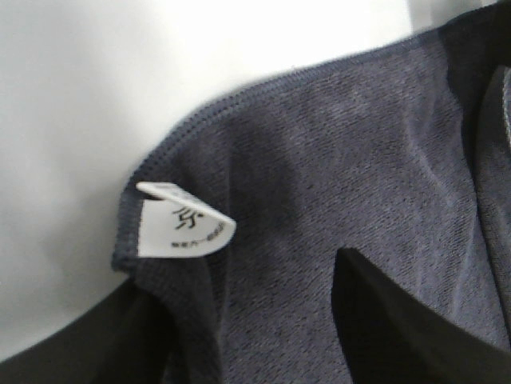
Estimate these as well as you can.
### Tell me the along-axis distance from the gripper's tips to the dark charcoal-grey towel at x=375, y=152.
4.9cm

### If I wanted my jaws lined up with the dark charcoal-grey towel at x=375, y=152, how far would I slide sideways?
right by 5.0cm

